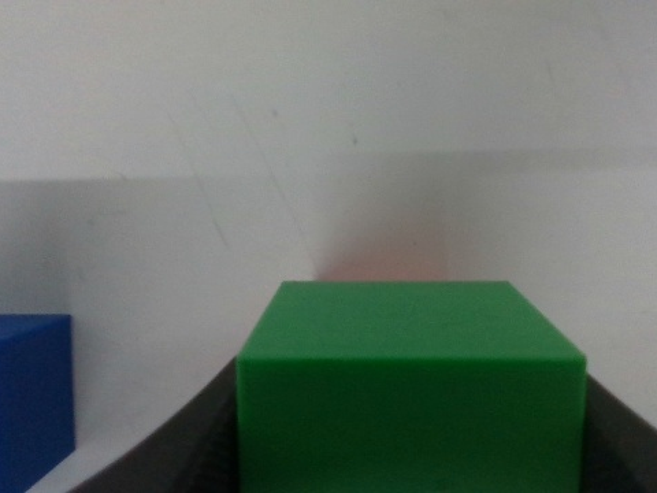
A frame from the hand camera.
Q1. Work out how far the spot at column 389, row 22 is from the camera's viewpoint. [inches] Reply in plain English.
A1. The z-distance from the camera to the spot at column 389, row 22 is 8.3 inches.

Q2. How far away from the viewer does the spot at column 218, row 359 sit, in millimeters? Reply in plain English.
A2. From the viewpoint of this photo, the spot at column 218, row 359 is 211 millimeters away.

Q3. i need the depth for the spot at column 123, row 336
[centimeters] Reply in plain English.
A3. The camera is separated from the spot at column 123, row 336 by 21.1 centimeters.

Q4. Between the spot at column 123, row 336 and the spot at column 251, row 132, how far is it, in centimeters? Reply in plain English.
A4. The vector from the spot at column 251, row 132 to the spot at column 123, row 336 has a length of 8.1 centimeters.

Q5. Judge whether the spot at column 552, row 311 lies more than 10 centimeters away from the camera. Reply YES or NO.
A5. YES

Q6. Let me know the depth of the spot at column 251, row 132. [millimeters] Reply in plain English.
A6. The spot at column 251, row 132 appears at a camera distance of 211 millimeters.

